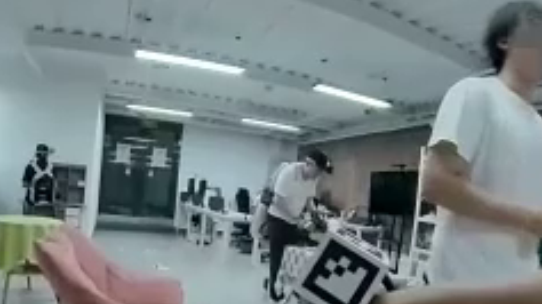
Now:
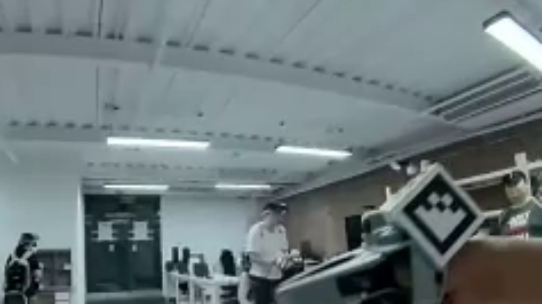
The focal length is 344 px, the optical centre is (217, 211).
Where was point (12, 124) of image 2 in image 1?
[37, 29]
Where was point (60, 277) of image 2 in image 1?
[73, 193]
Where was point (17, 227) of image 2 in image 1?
[33, 137]
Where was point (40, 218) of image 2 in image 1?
[57, 131]
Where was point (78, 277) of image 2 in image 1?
[92, 196]
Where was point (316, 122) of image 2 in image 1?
[361, 64]
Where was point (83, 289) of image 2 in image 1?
[95, 208]
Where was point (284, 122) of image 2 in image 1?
[327, 59]
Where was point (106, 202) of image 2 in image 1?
[127, 124]
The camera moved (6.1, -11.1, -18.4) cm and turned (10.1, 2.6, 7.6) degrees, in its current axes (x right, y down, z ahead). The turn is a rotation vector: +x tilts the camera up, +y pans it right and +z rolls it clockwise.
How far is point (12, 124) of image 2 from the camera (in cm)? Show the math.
Same point in image 1: (37, 29)
Lens distortion: too large to triangulate
Estimated depth: about 409.8 cm
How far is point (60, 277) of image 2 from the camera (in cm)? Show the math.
Same point in image 1: (73, 193)
Lens distortion: too large to triangulate
Estimated depth: about 483.6 cm
